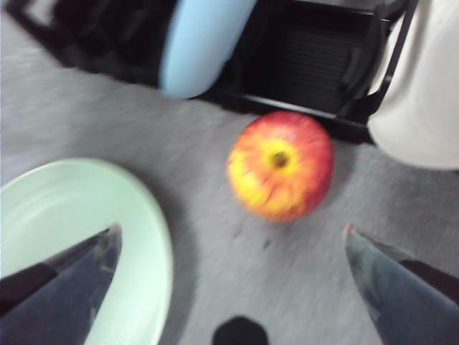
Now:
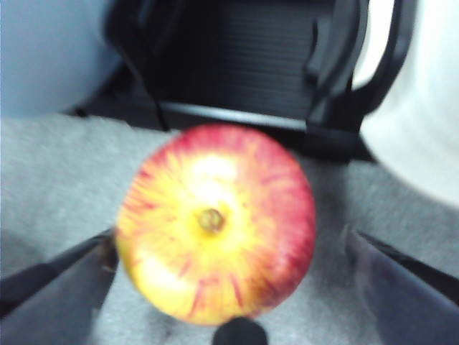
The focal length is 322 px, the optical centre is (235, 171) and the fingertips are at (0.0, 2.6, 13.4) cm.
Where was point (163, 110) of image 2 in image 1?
[247, 99]
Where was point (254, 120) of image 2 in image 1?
[303, 111]
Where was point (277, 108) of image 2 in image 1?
[319, 104]
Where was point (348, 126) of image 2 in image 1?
[361, 121]
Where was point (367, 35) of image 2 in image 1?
[383, 60]
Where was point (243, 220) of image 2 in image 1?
[297, 158]
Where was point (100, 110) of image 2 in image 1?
[203, 97]
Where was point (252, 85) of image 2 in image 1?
[304, 89]
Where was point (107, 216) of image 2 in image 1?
[203, 162]
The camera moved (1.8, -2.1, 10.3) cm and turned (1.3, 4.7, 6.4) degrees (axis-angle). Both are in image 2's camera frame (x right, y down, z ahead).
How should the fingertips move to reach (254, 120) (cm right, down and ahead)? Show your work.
Same point in image 1: (303, 111)
Lens distortion: small
Corrected for the turn = (303, 111) rotated by (-1.3, -4.7, -6.4) degrees = (269, 114)
Parallax in x = 269 − 254 = 15 px
Pixels from centre = 269 − 235 = 34 px
Depth = (focal length × move right − pixels from centre × move ahead) / parallax = (322 × 1.8 − 34 × 10.3) / 15 = (579.6 − 350.2) / 15 = 229.4 / 15 = 15.3 cm
Right of the camera = (x − centre x) × depth / focal length = (254 − 235) × 15.3 / 322 = 0.9 cm
Down from the camera = (y − centre y) × depth / focal length = (120 − 171) × 15.3 / 322 = -2.4 cm
From the fingertips = (right, down, depth) − fingertips = (0.9, -2.4, 15.3) − (0.0, 2.6, 13.4) = (0.9, -5.0, 1.9) cm
Between the fingers? no
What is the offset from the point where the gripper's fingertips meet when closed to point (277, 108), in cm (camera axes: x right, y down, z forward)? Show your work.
Same point in image 1: (319, 104)
Lens distortion: small
Corrected for the turn = (319, 104) rotated by (-1.3, -4.7, -6.4) degrees = (284, 105)
Parallax in x = 284 − 277 = 7 px, too small to triangulate
Depth ≈ 17.4 cm
Right of the camera = (x − centre x) × depth / focal length = (277 − 235) × 17.4 / 322 = 2.3 cm
Down from the camera = (y − centre y) × depth / focal length = (108 − 171) × 17.4 / 322 = -3.4 cm
From the fingertips = (right, down, depth) − fingertips = (2.3, -3.4, 17.4) − (0.0, 2.6, 13.4) = (2.3, -6.0, 4.0) cm
Between the fingers? no
